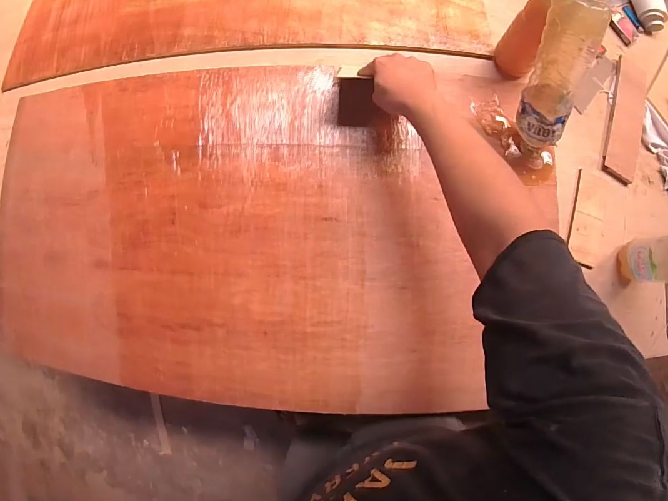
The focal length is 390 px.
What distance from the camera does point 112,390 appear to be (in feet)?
4.533

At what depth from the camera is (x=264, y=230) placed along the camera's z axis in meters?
0.626

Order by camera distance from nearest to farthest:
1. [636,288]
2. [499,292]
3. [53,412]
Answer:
[499,292] < [636,288] < [53,412]

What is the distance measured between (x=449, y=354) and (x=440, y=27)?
0.602m

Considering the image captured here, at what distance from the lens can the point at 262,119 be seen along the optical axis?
0.632m

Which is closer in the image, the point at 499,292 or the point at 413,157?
the point at 499,292

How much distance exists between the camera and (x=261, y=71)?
0.639 meters

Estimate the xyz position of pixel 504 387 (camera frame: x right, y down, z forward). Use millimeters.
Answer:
(127, 105, 256)

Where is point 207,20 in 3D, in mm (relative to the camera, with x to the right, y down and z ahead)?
(-258, -455, 641)

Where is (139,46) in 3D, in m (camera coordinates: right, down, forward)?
(-0.408, -0.414, 0.641)

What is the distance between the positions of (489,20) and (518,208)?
525 millimetres

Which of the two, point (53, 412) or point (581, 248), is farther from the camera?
point (53, 412)

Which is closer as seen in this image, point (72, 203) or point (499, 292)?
point (499, 292)

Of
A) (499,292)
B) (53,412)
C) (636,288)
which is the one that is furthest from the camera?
(53,412)

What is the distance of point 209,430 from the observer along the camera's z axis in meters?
1.425

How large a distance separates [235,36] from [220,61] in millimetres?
57

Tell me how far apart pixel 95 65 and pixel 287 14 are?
0.434 m

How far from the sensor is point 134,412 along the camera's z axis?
4.582 feet

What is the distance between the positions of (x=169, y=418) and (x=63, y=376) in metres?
0.590

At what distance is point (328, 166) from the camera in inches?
24.66

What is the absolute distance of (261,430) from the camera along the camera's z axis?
4.687 ft

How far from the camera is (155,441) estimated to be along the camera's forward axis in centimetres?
140.8

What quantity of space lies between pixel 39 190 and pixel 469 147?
79.2 cm
